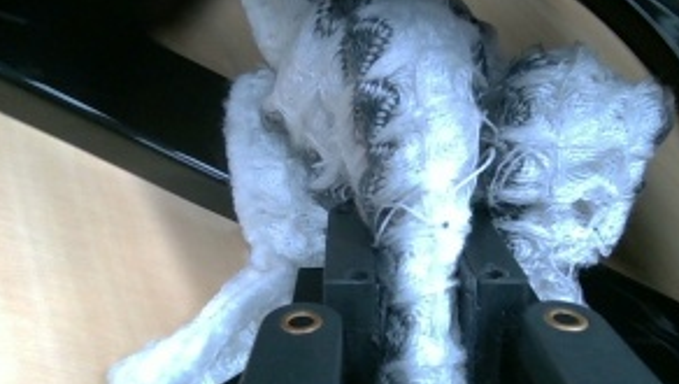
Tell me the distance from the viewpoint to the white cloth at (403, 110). roughly 8.2 cm
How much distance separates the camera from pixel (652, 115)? roughly 9.4 cm
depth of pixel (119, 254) roughly 10.4 cm
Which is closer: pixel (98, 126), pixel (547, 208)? pixel (547, 208)
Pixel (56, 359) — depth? roughly 9.1 cm
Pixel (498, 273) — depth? roughly 7.6 cm
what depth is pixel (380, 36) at roughly 8.4 cm
